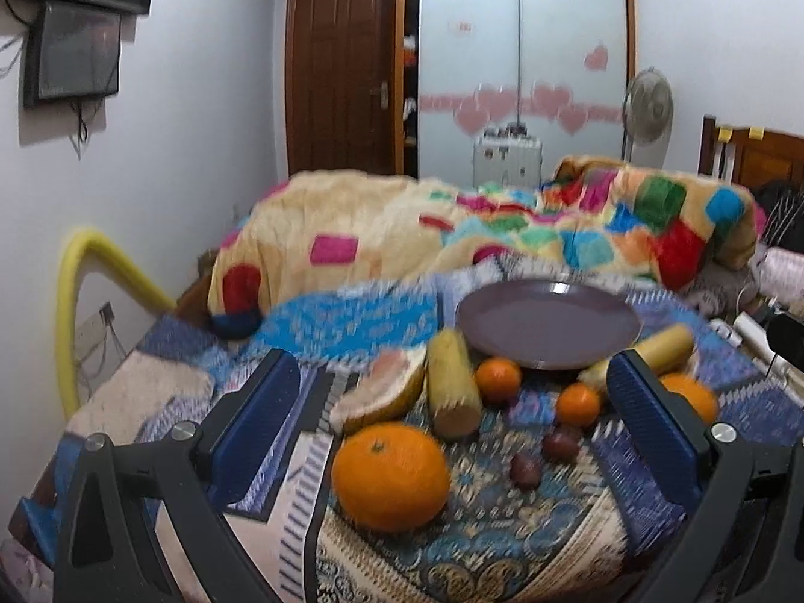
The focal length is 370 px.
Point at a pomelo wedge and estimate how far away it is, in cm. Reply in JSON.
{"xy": [379, 393], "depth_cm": 26.0}
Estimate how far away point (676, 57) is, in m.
1.636
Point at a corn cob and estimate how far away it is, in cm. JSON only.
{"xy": [450, 389], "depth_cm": 24.6}
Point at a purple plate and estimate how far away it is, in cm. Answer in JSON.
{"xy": [548, 323], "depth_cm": 37.9}
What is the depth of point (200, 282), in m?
0.650
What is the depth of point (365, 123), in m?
2.619
